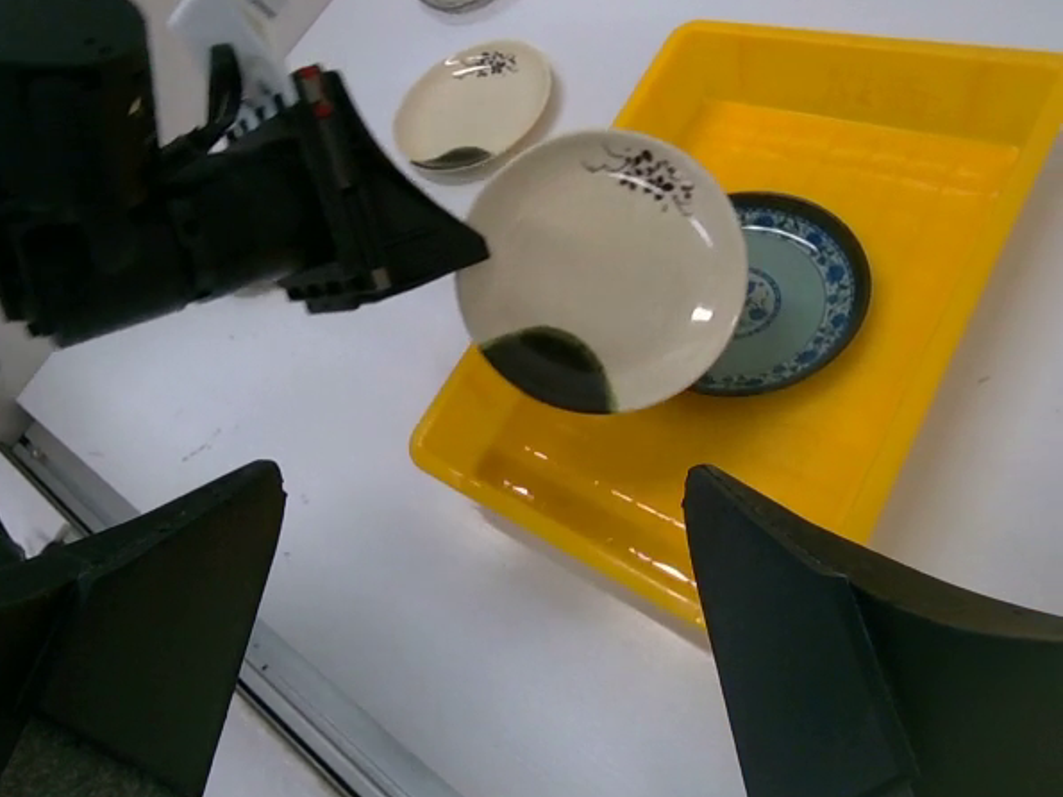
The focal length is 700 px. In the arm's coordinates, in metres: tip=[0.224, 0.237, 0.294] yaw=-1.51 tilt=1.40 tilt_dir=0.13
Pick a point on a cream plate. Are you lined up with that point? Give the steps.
Cream plate: at (604, 301)
Spot straight below the gripper: (695, 662)
Error right in the image ≈ -0.012 m
Error up in the image ≈ 0.171 m
Image right, in the arm's axes = (cos(yaw), sin(yaw)) = (cos(-1.51), sin(-1.51)) = (0.061, -0.998)
Image up, in the arm's axes = (-sin(yaw), cos(yaw)) = (0.998, 0.061)
Move = error right × image right + error up × image up = -0.012 × (0.061, -0.998) + 0.171 × (0.998, 0.061) = (0.170, 0.022) m
New position = tip + move = (0.224, 0.237) + (0.170, 0.022) = (0.394, 0.259) m
Length of the move = √(0.170² + 0.022²) = 0.171 m
Lined up (within 0.02 m)? 0.171 ≥ 0.02, so no
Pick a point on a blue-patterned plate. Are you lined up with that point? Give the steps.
Blue-patterned plate: at (810, 279)
Spot straight below the gripper: (695, 662)
Error right in the image ≈ 0.099 m
Error up in the image ≈ 0.218 m
Image right, in the arm's axes = (cos(yaw), sin(yaw)) = (cos(-1.51), sin(-1.51)) = (0.061, -0.998)
Image up, in the arm's axes = (-sin(yaw), cos(yaw)) = (0.998, 0.061)
Move = error right × image right + error up × image up = 0.099 × (0.061, -0.998) + 0.218 × (0.998, 0.061) = (0.224, -0.086) m
New position = tip + move = (0.224, 0.237) + (0.224, -0.086) = (0.448, 0.151) m
Length of the move = √(0.224² + (-0.086)²) = 0.240 m
Lined up (within 0.02 m)? 0.240 ≥ 0.02, so no
